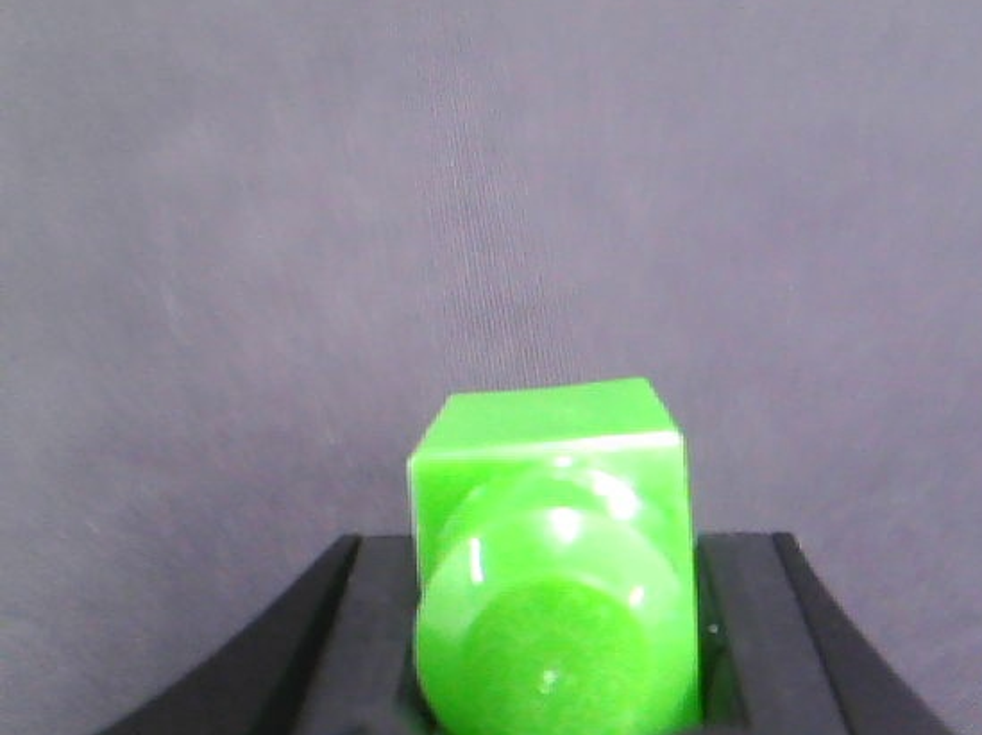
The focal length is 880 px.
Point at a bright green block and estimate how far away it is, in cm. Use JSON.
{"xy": [558, 658], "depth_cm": 9.0}
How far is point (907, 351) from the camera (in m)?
0.406
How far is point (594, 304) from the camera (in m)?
0.417
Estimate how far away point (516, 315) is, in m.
0.414
